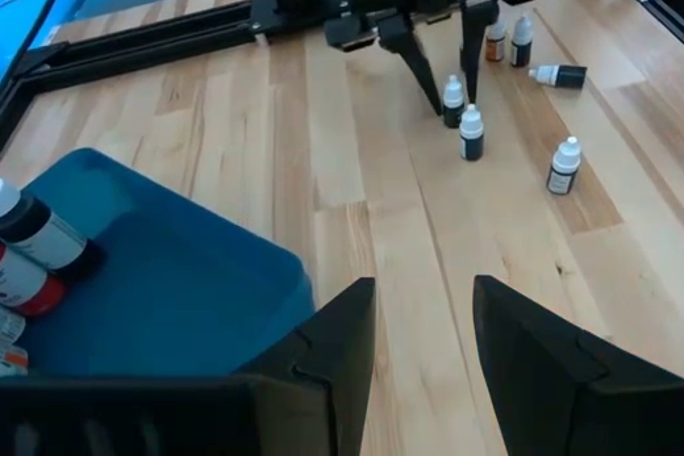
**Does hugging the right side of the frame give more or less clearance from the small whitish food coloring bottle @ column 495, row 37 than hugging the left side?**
Less

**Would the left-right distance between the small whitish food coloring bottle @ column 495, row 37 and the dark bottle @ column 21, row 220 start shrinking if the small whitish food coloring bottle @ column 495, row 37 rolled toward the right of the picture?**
No

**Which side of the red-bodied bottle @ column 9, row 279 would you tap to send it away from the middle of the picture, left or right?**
Right

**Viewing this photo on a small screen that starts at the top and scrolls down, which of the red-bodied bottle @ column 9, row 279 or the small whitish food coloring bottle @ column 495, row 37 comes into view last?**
The red-bodied bottle

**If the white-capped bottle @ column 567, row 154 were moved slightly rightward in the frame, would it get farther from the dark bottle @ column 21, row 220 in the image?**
Yes

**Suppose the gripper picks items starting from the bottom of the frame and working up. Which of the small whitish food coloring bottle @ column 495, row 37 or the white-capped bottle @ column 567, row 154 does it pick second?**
The small whitish food coloring bottle

